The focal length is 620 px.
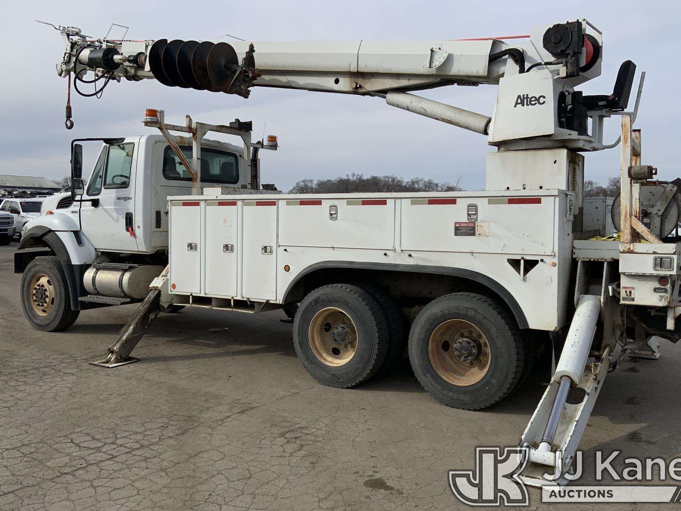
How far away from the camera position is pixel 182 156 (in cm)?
774

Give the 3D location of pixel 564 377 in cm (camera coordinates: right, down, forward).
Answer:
(165, 90, 458)

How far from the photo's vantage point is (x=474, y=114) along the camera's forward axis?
6.38 metres

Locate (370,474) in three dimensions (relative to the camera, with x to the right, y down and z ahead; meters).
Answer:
(0.21, 1.49, 4.27)

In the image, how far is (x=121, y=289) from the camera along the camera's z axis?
7.96 m

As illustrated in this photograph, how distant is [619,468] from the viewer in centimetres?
437

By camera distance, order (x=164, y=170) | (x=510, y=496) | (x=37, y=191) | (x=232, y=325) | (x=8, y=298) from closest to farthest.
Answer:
(x=510, y=496), (x=164, y=170), (x=232, y=325), (x=8, y=298), (x=37, y=191)

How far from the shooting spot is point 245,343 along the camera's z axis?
835 cm

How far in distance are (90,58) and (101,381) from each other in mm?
4638

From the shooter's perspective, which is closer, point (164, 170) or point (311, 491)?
point (311, 491)

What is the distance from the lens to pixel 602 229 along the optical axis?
628 centimetres

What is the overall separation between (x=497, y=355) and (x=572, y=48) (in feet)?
9.30

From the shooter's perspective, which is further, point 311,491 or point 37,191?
point 37,191

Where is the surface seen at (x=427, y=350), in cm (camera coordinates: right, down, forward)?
(79, 87, 570)

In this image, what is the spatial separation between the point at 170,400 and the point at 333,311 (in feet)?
5.86

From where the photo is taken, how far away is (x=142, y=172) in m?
7.80

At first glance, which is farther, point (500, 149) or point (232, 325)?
point (232, 325)

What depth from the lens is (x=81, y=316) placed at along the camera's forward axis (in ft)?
34.0

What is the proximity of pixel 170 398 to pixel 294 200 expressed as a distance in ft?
7.53

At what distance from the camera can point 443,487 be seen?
4.07 meters

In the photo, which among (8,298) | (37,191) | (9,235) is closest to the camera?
(8,298)

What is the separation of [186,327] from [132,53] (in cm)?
399

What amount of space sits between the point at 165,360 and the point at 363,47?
430 centimetres
